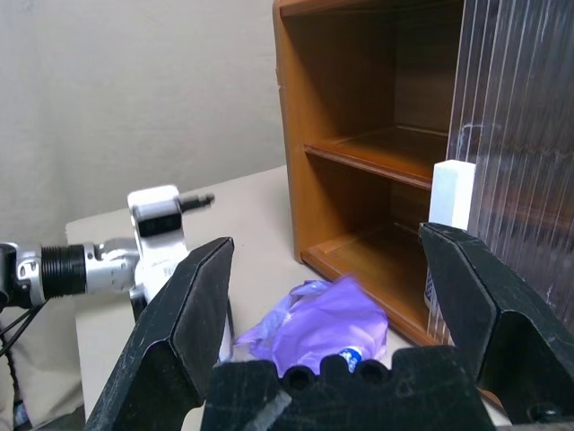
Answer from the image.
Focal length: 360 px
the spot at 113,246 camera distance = 38.7 cm
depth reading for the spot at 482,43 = 21.5 cm
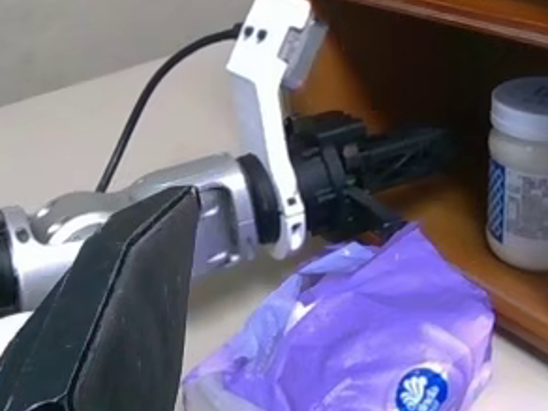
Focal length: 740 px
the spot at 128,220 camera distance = 9.7 cm
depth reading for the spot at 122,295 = 8.2 cm
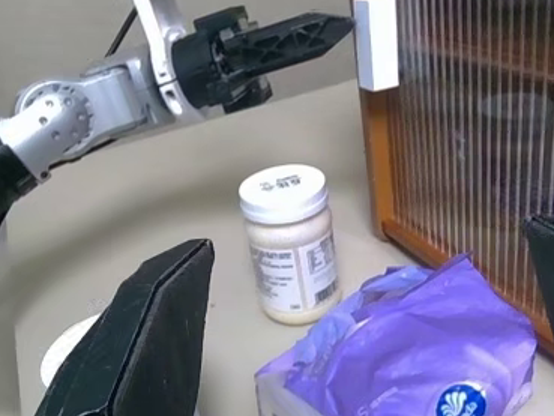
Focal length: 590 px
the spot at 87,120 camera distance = 38.4 cm
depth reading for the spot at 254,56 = 37.6 cm
